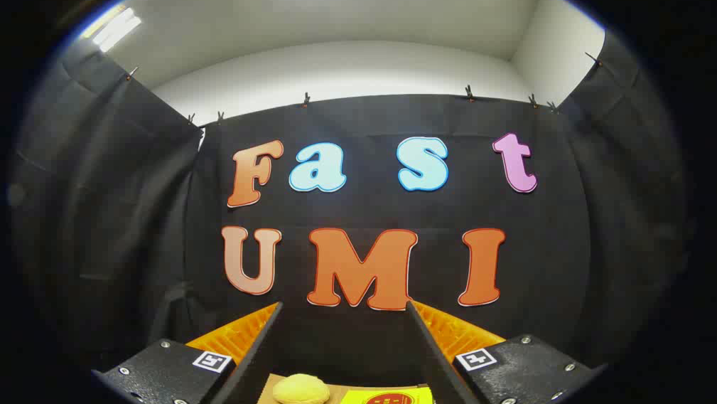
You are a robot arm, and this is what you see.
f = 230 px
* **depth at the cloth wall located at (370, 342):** 0.667 m.
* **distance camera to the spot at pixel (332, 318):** 0.724 m.
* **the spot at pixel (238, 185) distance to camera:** 1.009 m.
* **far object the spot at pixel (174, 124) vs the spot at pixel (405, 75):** The spot at pixel (405, 75).
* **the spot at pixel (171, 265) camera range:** 0.836 m.
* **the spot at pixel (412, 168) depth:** 0.849 m.
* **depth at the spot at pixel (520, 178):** 0.750 m.
